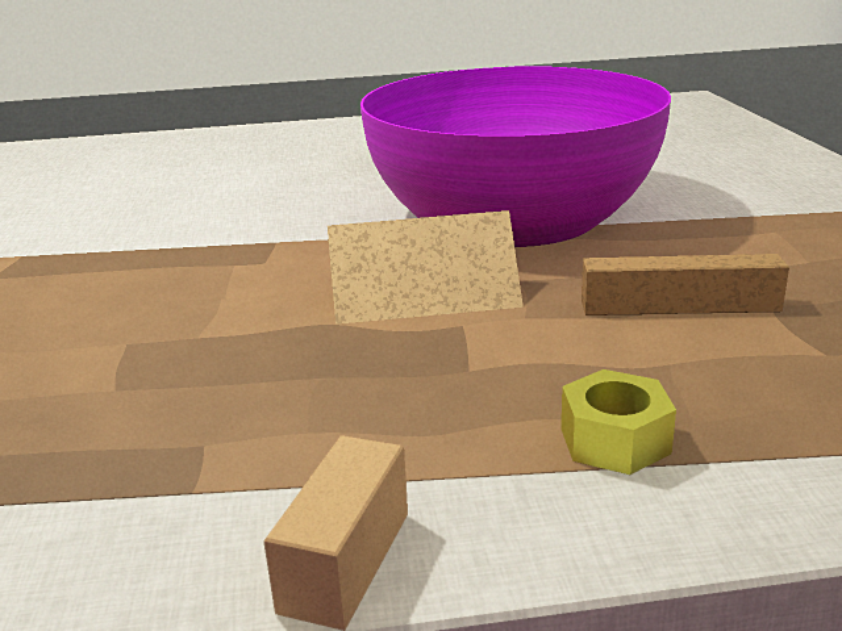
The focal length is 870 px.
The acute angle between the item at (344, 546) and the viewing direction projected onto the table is 20 deg.
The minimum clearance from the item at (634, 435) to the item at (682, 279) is 89mm.
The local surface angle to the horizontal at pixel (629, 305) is 90 deg.
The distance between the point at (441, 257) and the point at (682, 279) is 123mm.
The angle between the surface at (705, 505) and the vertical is 90 deg.
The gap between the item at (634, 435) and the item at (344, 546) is 69mm.
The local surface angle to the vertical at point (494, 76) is 2 deg.
